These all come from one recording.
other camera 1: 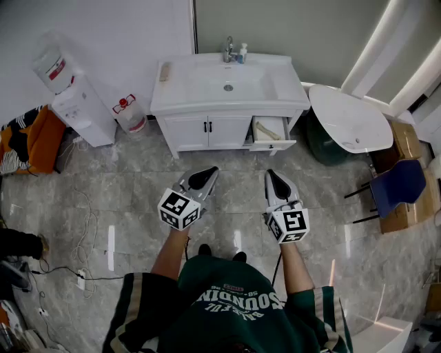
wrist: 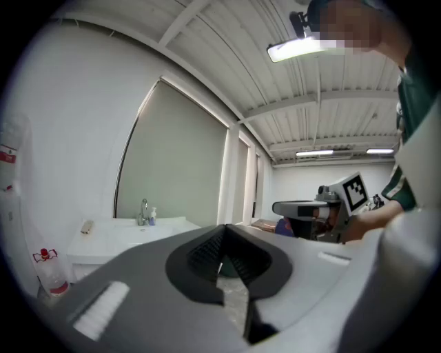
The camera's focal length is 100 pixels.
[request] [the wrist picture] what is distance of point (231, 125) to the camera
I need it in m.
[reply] Close to 2.05m.
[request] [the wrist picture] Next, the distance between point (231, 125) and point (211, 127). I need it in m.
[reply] I get 0.51m.
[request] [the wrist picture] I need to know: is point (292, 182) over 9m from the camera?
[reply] No.
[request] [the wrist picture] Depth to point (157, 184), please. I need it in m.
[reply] Its depth is about 1.06m.
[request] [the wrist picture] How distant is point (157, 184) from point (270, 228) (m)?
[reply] My estimate is 2.04m.
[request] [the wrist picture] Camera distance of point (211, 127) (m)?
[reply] 1.76m or so.
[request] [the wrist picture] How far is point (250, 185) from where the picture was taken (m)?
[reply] It's about 2.69m away.
